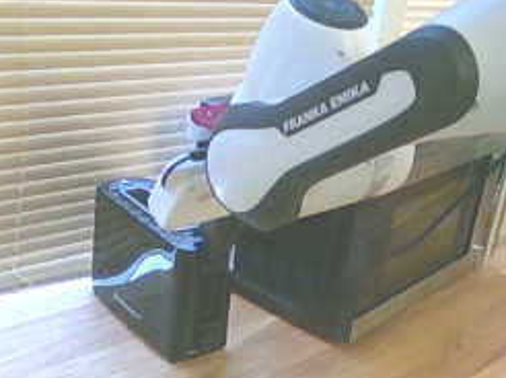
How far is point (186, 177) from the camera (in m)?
0.742
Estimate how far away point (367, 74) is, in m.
0.516
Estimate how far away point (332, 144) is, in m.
0.548
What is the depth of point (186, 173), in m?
0.743
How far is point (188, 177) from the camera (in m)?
0.741
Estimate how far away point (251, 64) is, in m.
0.699
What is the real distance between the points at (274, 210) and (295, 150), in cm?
5.6
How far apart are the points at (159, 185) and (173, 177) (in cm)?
2.9
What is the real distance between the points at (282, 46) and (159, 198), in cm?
19.6
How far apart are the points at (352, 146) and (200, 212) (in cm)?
29.0
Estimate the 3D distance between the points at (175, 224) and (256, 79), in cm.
17.0
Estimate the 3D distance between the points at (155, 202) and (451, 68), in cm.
37.9
